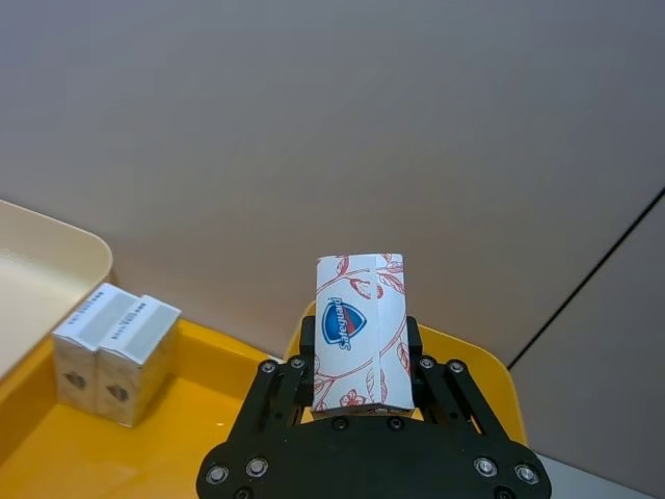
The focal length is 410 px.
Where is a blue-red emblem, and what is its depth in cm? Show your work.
Position in the image: (339, 323)
Edges: (329, 343), (350, 305)
Size in pixels = √((350 - 329)² + (343 - 305)²) = 43 px
Real size ≈ 1.6 cm
Depth = focal length × real size / size in pixels = 410 × 1.6 / 43 = 15.3 cm
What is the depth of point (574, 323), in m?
0.355
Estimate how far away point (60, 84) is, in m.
0.329
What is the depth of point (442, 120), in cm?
28.4
